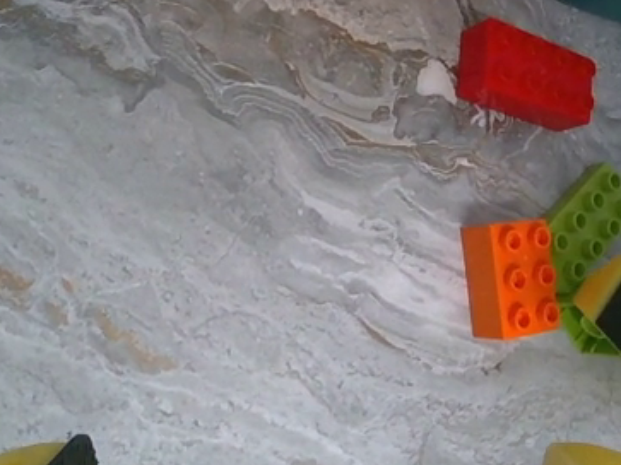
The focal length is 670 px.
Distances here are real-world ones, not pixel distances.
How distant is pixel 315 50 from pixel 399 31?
1.69 inches

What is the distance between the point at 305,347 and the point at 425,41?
141mm

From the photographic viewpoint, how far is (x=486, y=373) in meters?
0.291

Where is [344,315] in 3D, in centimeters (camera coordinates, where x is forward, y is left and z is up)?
(26.1, -1.3, -3.2)

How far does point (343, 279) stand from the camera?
0.262 metres

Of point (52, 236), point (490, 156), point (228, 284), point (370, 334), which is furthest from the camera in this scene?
point (490, 156)

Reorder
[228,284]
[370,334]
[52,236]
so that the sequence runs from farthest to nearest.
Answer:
[370,334]
[228,284]
[52,236]

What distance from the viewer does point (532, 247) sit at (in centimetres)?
28.1

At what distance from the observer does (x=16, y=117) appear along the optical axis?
0.212 m

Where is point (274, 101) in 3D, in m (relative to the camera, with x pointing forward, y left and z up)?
(0.255, 0.014, 0.050)

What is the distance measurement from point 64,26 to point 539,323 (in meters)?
0.216

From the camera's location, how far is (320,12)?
0.267 m

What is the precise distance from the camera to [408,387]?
0.272 metres

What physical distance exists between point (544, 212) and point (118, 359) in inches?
8.00

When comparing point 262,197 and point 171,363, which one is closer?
point 171,363

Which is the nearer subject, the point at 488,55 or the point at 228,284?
the point at 228,284

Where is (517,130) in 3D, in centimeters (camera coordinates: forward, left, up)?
(31.1, -9.6, 4.7)

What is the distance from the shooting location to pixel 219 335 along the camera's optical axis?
9.35 inches

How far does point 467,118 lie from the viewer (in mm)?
298

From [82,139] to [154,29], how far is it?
48 mm

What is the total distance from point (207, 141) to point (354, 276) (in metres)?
0.078

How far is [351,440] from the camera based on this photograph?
0.258 metres

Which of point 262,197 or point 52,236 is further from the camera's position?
point 262,197
